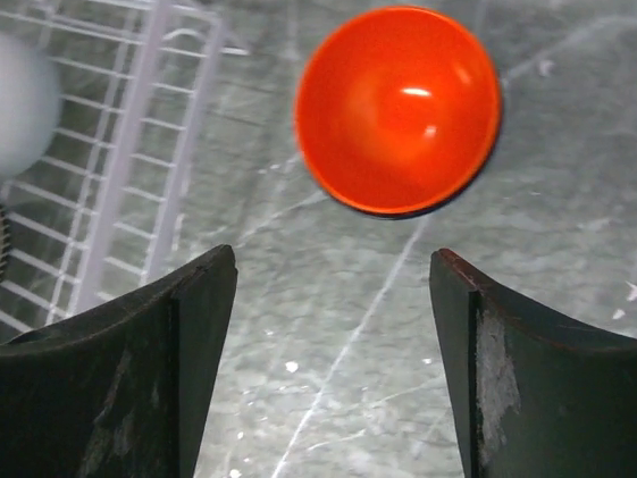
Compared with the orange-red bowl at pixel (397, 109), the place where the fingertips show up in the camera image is lower.
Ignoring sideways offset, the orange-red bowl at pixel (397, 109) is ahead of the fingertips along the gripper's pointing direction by 13.6 cm.
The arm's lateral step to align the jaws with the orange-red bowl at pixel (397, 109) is 3.3 cm right.
